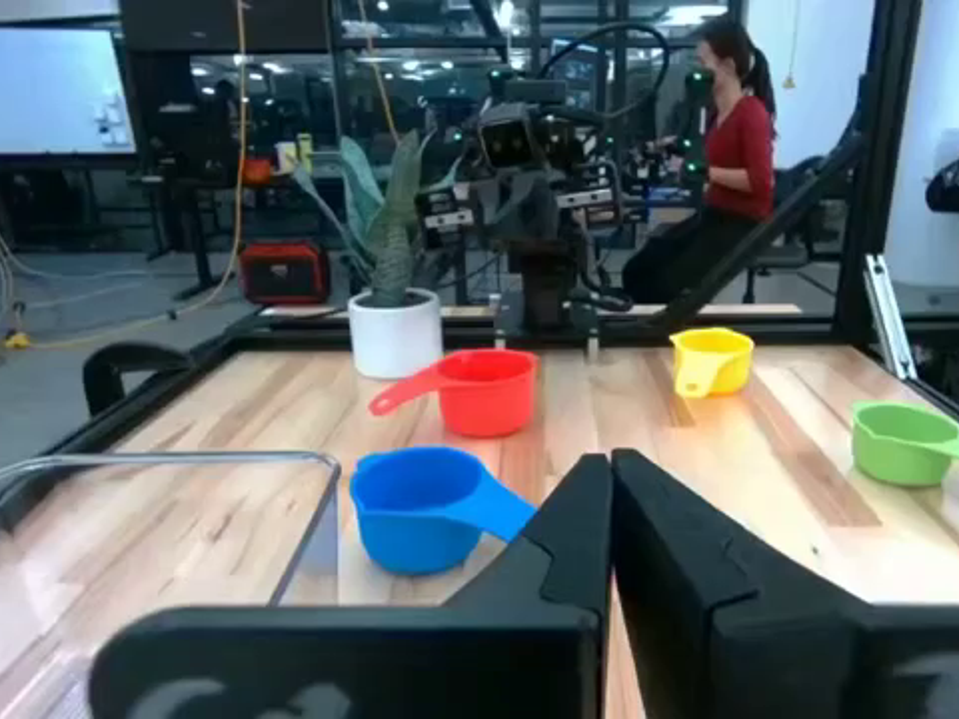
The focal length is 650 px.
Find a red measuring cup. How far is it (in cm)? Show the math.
Position in the image: (482, 380)
Opposite edges: (382, 393), (534, 393)
Apparent size = 534 - 382 = 152 px
Real size ~ 12.7 cm
Distance from the camera = focal length * real size / apparent size = 650 * 12.7 / 152 = 54.3 cm
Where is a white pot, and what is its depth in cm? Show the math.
Position in the image: (396, 332)
Opposite edges: (351, 337), (439, 331)
Apparent size = sqrt((439 - 351)**2 + (337 - 331)**2) = 88 px
Real size ~ 8.9 cm
Distance from the camera = focal length * real size / apparent size = 650 * 8.9 / 88 = 65.7 cm
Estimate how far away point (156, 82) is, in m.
3.444
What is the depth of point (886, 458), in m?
0.462
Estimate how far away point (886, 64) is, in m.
0.647
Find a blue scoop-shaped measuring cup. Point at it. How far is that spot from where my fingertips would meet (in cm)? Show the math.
Where the fingertips would meet: pixel (607, 479), depth ~ 11.0 cm
Blue scoop-shaped measuring cup: pixel (450, 492), depth ~ 39.7 cm
Ahead = object depth - fingertip depth = 39.7 - 11.0 = 28.7 cm
Right of the fingertips ~ -7.0 cm
Down from the fingertips ~ 5.8 cm
Distance = sqrt(ahead**2 + right**2 + down**2) = sqrt(28.7**2 + (-7.0)**2 + 5.8**2) = 30.1 cm
